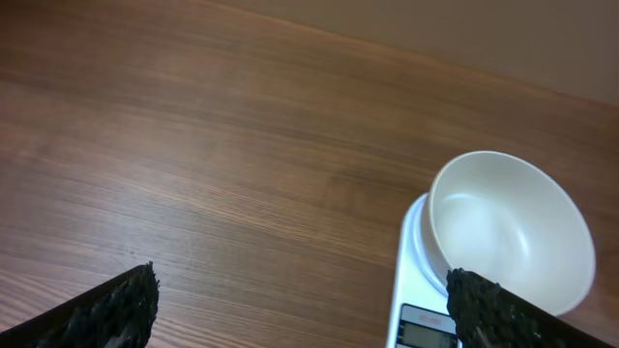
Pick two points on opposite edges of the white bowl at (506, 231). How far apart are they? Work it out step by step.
Real size ≈ 17.2 cm
Edge pixels: (425, 204), (594, 253)
Size in the image = √((594 − 425)² + (253 − 204)²) = 176 px
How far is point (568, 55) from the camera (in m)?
0.493
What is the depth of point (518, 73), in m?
0.544
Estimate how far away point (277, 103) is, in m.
0.474
